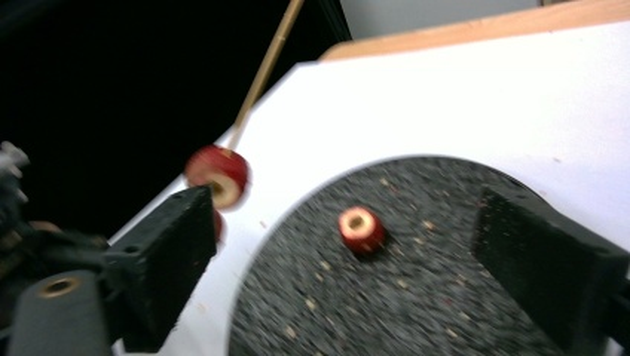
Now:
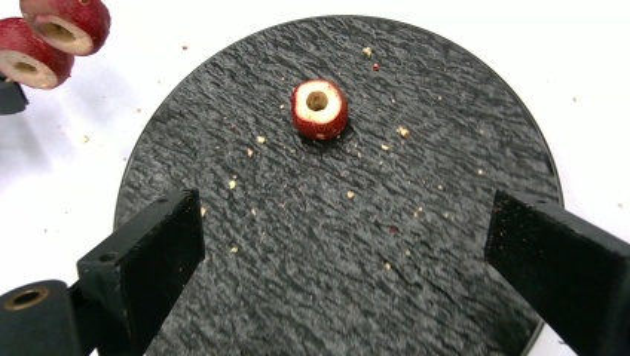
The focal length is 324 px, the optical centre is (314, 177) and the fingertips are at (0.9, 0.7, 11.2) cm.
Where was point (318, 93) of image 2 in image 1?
[355, 217]
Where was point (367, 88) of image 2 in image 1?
[393, 205]
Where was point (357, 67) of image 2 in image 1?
[381, 195]
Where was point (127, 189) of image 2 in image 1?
[235, 328]
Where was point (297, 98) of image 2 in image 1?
[341, 225]
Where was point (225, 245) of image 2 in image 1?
[312, 354]
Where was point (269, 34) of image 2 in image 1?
[317, 195]
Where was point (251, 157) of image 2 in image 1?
[322, 282]
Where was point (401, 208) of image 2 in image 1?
[447, 281]
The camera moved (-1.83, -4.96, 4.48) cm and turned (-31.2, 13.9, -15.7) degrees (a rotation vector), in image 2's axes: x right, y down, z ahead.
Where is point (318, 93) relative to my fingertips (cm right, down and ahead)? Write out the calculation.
Match in image 1: (355, 217)
Lens distortion: small
Corrected for the turn = (355, 217) rotated by (31.2, -13.9, 15.7) degrees = (288, 32)
Shift in y = 32 - 93 = -61 px
Pixels from centre = 32 - 177 = -145 px
Depth = (focal length * move down - pixels from centre * move ahead) / shift = (324 * (-4.96) - (-145) * 4.48) / (-61) = (-1607.04 - (-649.6)) / (-61) = -957.44 / (-61) = 15.7 cm
Right of the camera = (x - centre x) * depth / focal length = (318 - 314) * 15.7 / 324 = 0.2 cm
Down from the camera = (y - centre y) * depth / focal length = (93 - 177) * 15.7 / 324 = -4.1 cm
From the fingertips = (right, down, depth) - fingertips = (0.2, -4.1, 15.7) - (0.9, 0.7, 11.2) = (-0.7, -4.8, 4.5) cm
Between the fingers? no
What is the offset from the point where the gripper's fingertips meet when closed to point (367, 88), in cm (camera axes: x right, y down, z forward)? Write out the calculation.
Match in image 1: (393, 205)
Lens distortion: small
Corrected for the turn = (393, 205) rotated by (31.2, -13.9, 15.7) degrees = (330, 32)
Shift in y = 32 - 88 = -56 px
Pixels from centre = 32 - 177 = -145 px
Depth = (focal length * move down - pixels from centre * move ahead) / shift = (324 * (-4.96) - (-145) * 4.48) / (-56) = (-1607.04 - (-649.6)) / (-56) = -957.44 / (-56) = 17.1 cm
Right of the camera = (x - centre x) * depth / focal length = (367 - 314) * 17.1 / 324 = 2.8 cm
Down from the camera = (y - centre y) * depth / focal length = (88 - 177) * 17.1 / 324 = -4.7 cm
From the fingertips = (right, down, depth) - fingertips = (2.8, -4.7, 17.1) - (0.9, 0.7, 11.2) = (1.9, -5.4, 5.9) cm
Between the fingers? no
